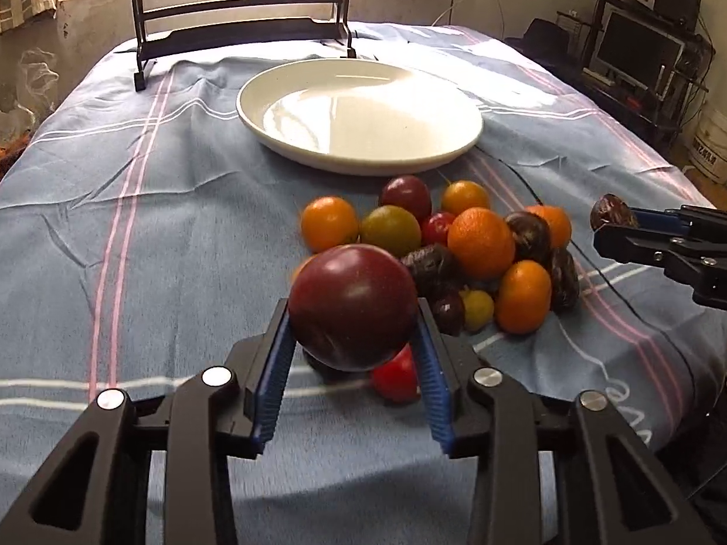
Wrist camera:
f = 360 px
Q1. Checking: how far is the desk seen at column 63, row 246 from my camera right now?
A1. ~21.3cm

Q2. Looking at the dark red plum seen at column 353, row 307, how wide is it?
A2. ~4.0cm

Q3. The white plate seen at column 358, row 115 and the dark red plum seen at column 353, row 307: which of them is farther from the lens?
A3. The white plate

